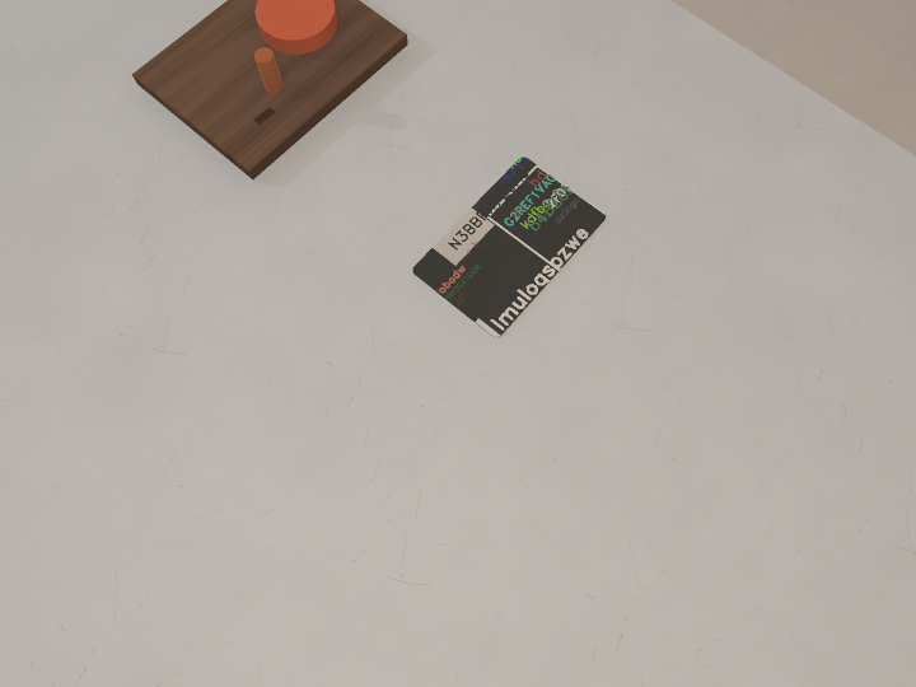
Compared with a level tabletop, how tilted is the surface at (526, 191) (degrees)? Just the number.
0

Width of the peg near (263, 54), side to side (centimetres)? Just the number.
0.9

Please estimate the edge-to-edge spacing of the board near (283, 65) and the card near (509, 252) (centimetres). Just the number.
9.2

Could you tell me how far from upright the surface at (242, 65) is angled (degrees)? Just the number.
90

